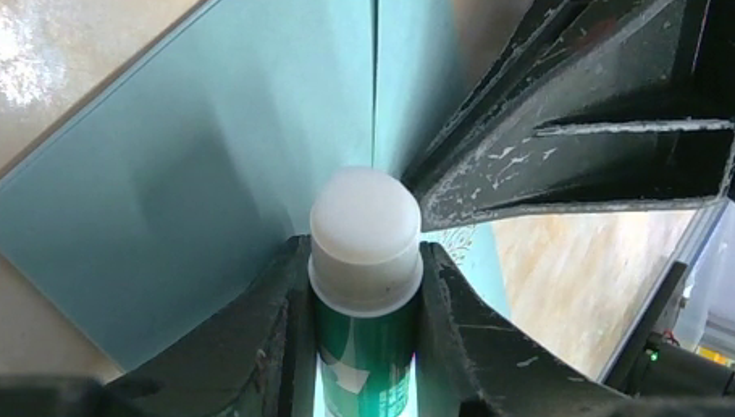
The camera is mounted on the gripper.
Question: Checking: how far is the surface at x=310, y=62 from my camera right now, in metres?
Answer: Approximately 0.136 m.

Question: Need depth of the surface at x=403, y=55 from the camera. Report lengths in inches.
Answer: Approximately 6.3 in.

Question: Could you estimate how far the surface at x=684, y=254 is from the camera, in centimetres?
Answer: Approximately 58.0 cm.

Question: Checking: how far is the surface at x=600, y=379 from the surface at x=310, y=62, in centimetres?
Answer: Approximately 41.3 cm.

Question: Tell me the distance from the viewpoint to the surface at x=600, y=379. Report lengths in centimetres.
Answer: Approximately 48.4 cm.

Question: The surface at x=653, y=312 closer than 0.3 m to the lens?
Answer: No.

